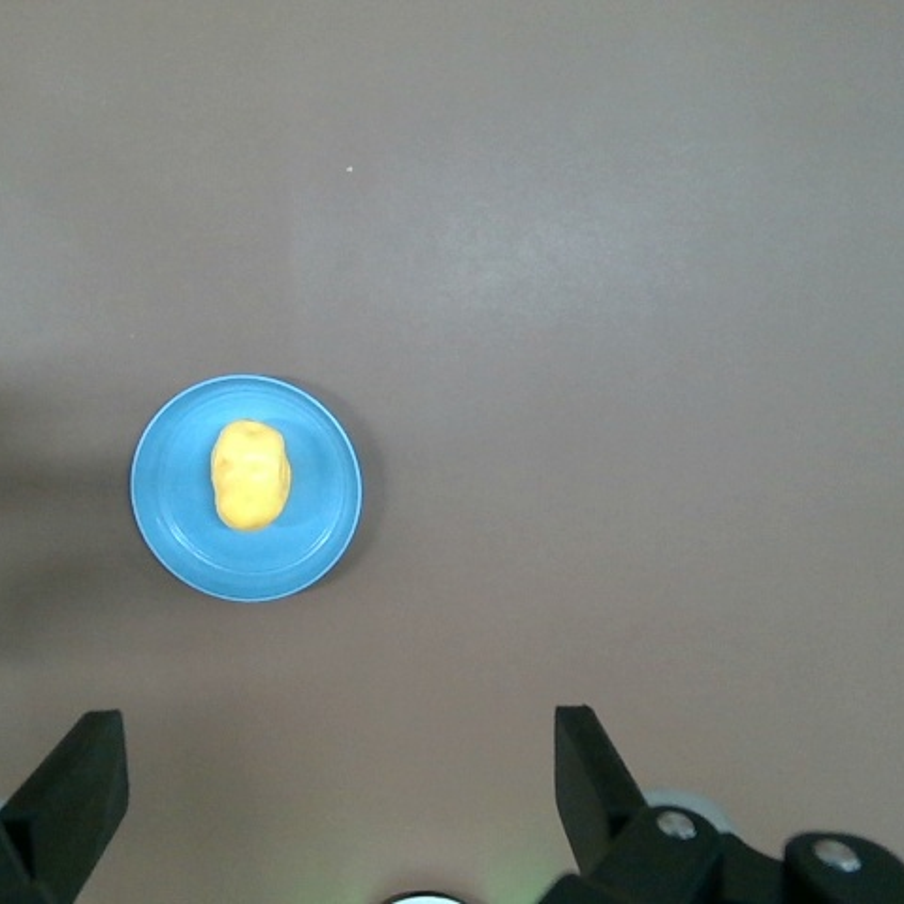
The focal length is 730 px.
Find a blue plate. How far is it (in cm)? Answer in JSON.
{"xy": [240, 565], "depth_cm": 64.7}
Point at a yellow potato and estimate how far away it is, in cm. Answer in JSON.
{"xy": [253, 471], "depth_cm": 58.7}
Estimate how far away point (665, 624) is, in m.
0.67
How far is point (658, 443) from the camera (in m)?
0.64
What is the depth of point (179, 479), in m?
0.64
